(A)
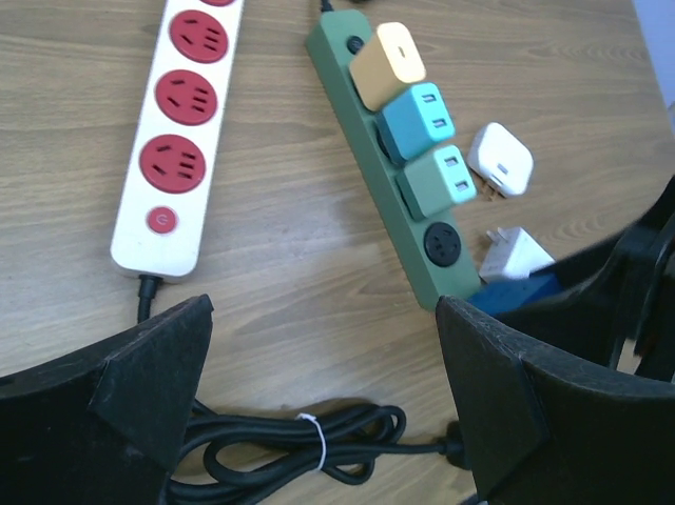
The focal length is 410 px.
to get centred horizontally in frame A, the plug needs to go left.
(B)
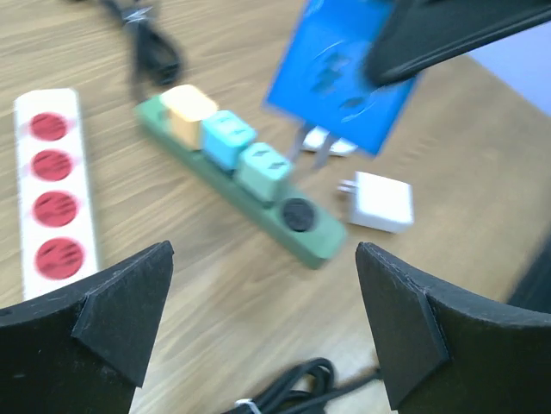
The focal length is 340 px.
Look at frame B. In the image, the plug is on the right.
